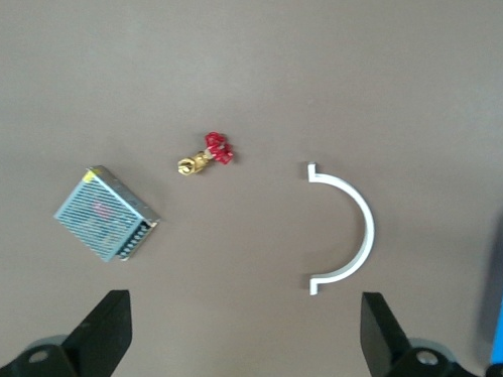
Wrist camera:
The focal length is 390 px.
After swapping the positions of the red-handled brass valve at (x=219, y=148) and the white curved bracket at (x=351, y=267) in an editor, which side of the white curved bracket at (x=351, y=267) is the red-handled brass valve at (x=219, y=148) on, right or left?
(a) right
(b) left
a
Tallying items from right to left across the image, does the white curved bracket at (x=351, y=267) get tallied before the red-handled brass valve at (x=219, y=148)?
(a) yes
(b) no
a
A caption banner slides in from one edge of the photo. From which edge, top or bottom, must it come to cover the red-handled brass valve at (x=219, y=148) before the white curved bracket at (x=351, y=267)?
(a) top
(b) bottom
a
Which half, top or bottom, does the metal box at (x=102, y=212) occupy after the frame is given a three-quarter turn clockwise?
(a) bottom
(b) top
a
